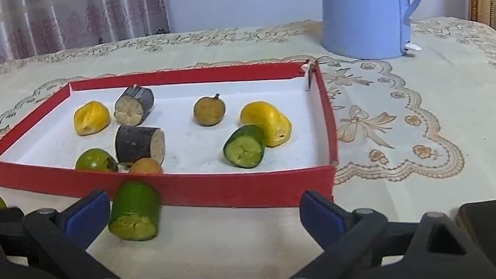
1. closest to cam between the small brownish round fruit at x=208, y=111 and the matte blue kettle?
small brownish round fruit
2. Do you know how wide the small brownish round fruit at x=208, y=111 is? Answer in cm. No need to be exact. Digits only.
3
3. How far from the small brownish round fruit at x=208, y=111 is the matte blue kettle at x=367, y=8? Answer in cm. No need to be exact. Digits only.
30
